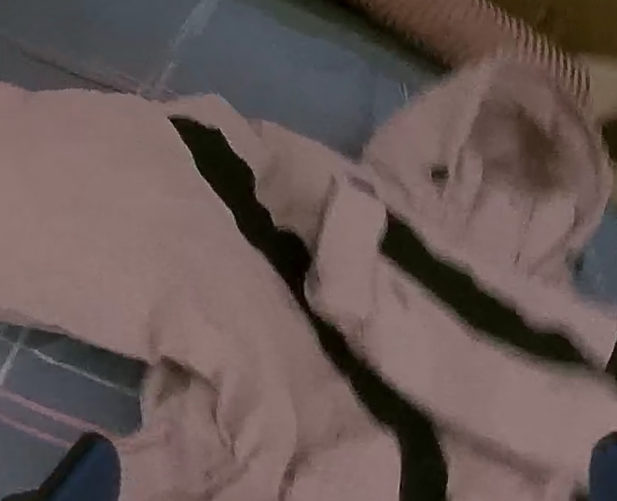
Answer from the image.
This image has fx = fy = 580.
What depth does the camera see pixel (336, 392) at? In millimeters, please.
I'd say 350 millimeters.
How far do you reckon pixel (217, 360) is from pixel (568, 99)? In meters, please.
Looks like 0.618 meters.
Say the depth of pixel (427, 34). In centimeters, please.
It's about 94.1 centimeters away.
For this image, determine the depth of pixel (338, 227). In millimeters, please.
393 millimeters or so.
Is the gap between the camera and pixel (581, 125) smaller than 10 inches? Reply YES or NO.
NO.
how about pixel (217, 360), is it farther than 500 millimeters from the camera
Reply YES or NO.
NO.
